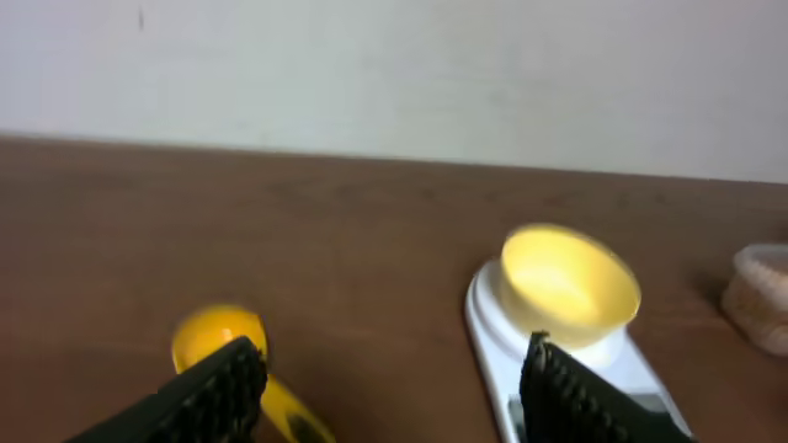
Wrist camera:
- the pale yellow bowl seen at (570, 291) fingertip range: 34.2 cm
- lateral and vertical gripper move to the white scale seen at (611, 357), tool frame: right: 18.6 cm and down: 18.5 cm
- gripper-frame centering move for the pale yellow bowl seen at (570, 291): right: 17.0 cm and down: 16.0 cm
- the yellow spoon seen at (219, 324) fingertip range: 26.2 cm
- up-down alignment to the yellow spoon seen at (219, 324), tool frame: down: 13.8 cm
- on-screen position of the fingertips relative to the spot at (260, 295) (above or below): below
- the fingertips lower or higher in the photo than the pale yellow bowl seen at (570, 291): lower
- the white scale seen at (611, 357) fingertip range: 32.2 cm
